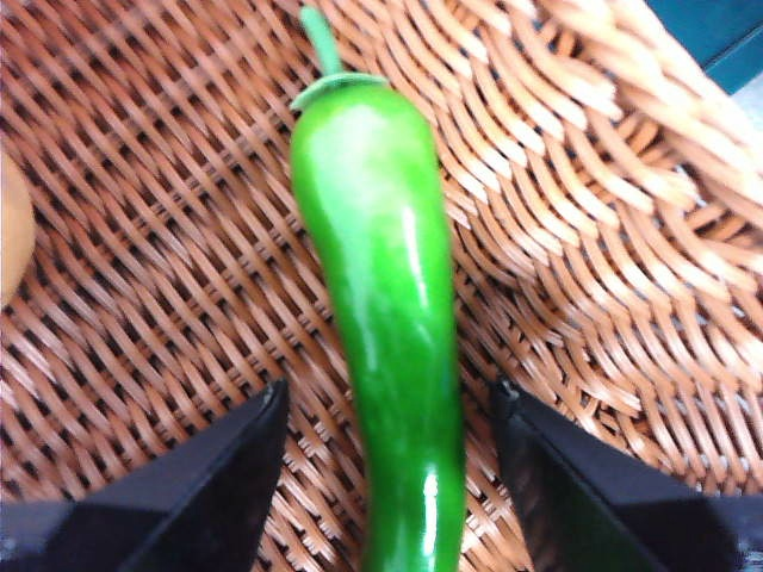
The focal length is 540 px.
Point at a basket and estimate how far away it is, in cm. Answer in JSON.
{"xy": [179, 237], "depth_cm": 14.1}
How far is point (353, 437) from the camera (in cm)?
14.0
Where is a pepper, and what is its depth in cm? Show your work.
Position in the image: (382, 321)
Edges: (330, 297), (452, 277)
Size in pixels = √((452 − 330)² + (297 − 277)²) = 124 px
Physical size ≈ 2.8 cm
Depth = focal length × physical size ÷ size in pixels = 540 × 2.8 ÷ 124 = 12.2 cm
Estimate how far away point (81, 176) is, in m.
0.139
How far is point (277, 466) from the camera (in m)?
0.120
